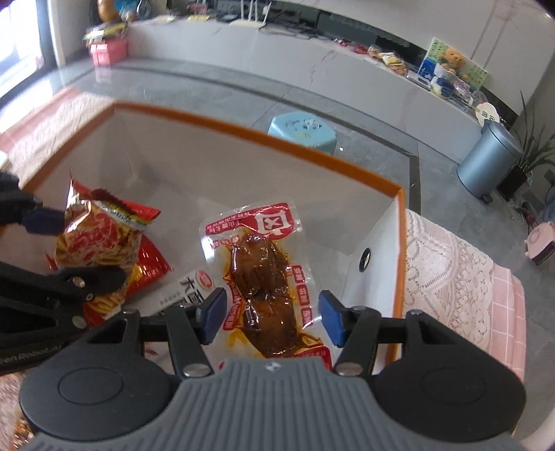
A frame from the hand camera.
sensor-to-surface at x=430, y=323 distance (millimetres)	73
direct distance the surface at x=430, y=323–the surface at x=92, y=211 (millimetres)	180
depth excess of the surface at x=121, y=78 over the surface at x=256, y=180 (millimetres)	994
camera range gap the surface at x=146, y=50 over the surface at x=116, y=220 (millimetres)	1198
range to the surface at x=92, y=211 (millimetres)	129
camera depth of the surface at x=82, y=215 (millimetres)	127
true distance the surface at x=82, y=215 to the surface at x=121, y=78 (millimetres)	1709
